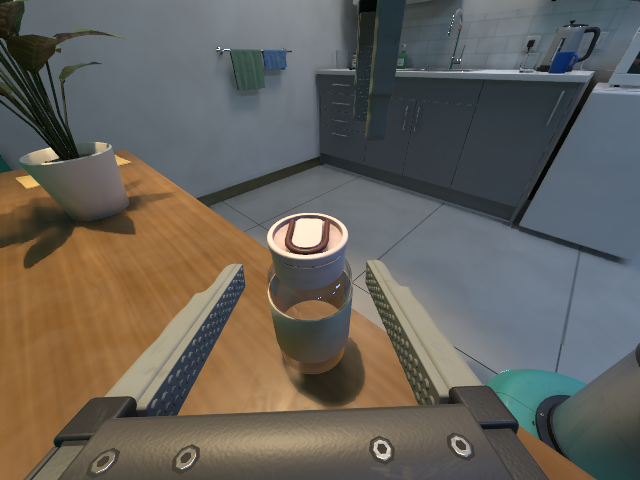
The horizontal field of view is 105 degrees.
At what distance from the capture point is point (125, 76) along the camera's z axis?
1.417 m

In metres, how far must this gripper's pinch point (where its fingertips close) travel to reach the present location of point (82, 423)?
0.119

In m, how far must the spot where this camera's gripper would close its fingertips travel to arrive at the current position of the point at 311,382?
0.180

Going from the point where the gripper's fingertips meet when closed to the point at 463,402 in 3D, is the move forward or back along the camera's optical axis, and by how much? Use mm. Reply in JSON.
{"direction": "back", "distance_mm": 101}

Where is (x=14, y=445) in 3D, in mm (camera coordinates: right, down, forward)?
(-293, 197, 238)

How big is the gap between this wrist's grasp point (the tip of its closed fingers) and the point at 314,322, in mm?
73

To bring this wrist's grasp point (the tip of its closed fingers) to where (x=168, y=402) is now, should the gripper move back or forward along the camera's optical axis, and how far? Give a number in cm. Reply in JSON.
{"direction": "back", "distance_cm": 8.9}

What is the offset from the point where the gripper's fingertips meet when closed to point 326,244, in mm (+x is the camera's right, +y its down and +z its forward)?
(15, -19, 35)

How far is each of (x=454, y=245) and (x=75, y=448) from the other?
1813 millimetres

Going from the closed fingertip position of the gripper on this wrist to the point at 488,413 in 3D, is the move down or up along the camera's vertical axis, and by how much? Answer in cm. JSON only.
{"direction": "down", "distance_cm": 2.1}

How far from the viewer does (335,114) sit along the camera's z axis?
240.1 cm

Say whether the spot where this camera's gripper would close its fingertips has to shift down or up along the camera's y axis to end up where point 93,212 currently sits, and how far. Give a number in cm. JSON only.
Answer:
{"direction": "up", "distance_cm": 8.5}

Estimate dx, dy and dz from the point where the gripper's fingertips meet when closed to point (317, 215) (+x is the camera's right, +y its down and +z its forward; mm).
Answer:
(7, -46, 72)

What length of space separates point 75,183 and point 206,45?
163.8 centimetres

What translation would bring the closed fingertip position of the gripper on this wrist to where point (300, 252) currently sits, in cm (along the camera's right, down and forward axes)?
(-0.5, -1.3, 2.7)

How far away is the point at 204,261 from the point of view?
453 mm

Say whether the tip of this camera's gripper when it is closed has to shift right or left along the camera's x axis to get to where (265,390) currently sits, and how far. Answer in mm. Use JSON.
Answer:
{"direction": "left", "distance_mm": 51}

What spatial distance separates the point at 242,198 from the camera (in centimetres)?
219.8

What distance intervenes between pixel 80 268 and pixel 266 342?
386 millimetres

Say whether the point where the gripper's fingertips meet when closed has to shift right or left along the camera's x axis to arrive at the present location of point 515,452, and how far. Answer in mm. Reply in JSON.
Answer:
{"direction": "right", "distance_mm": 54}
